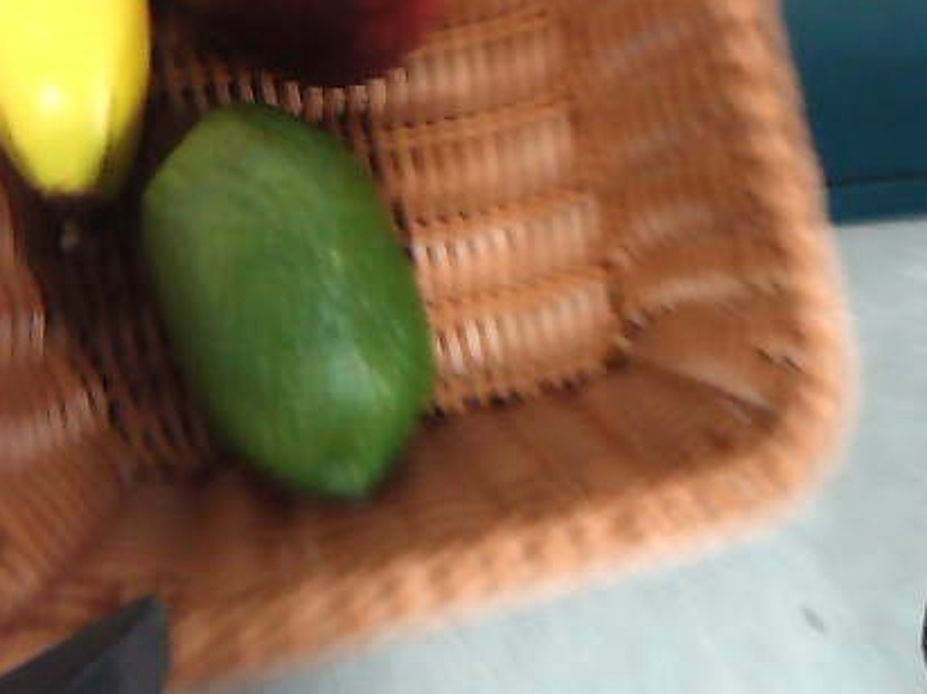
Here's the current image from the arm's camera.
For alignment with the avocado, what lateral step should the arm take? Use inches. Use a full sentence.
Measured sideways from the fingers, the position of the avocado is 2.0 inches left.
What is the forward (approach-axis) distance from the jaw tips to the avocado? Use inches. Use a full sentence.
The remaining forward travel before the fingers are even with the avocado is 3.4 inches.
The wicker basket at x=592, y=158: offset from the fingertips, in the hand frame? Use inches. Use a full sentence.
To bring the fingertips to the wicker basket, the gripper must move 0.4 inches right, 1.2 inches up and 6.4 inches forward.
